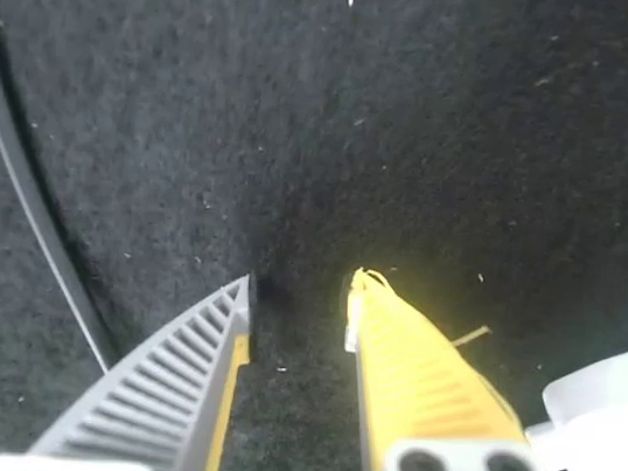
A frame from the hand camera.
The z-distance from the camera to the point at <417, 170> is 12cm.
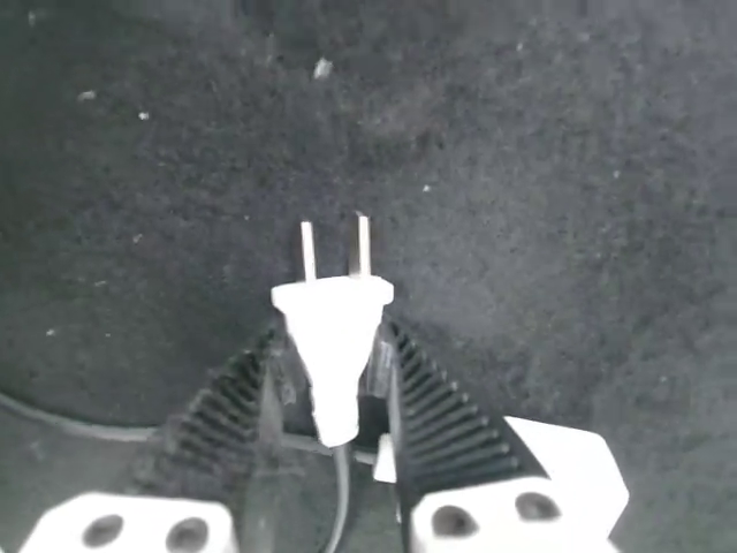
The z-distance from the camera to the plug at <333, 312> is 11cm.
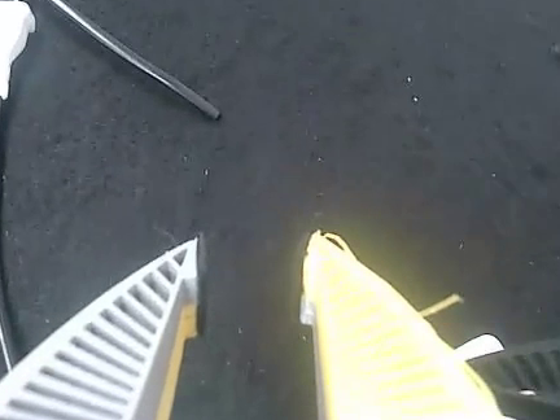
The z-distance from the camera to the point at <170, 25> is 24cm.
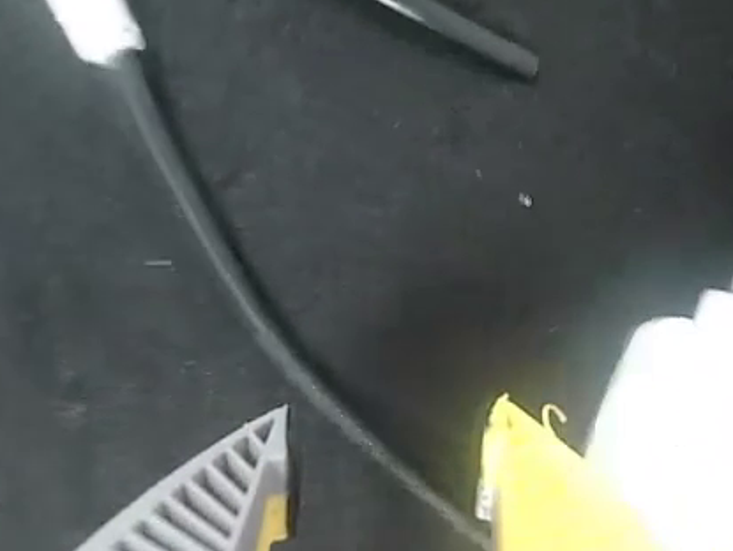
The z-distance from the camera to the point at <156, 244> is 15cm.
